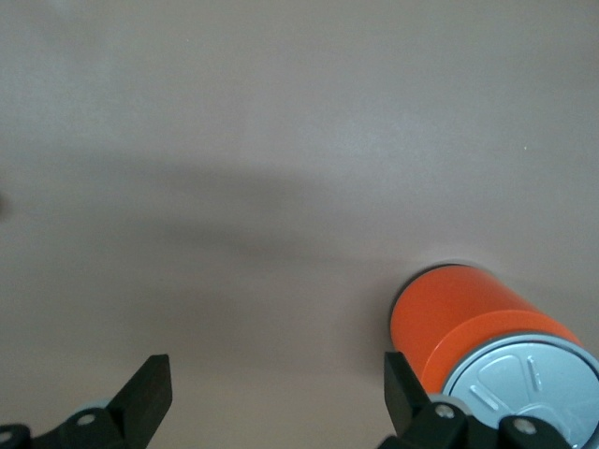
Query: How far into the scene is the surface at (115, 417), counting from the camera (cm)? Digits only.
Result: 11.3
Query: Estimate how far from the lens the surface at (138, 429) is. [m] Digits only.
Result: 0.120
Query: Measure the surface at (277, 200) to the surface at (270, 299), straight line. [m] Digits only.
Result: 0.153
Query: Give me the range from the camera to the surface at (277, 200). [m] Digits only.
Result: 0.528
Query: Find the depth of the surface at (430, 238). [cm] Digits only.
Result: 52.6
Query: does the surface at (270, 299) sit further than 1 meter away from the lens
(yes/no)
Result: no
